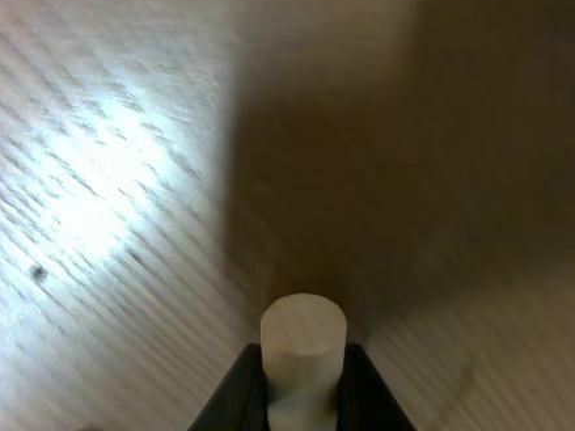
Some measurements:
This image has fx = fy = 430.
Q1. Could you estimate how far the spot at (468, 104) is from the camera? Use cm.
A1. Approximately 8.3 centimetres.

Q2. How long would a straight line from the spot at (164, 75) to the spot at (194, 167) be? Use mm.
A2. Approximately 18 millimetres.

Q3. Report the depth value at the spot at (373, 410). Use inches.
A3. Approximately 2.5 inches.

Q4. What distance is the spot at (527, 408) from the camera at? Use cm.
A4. Approximately 12.0 centimetres.

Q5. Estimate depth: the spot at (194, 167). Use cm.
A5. Approximately 8.7 centimetres.

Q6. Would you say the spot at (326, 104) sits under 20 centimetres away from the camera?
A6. Yes.

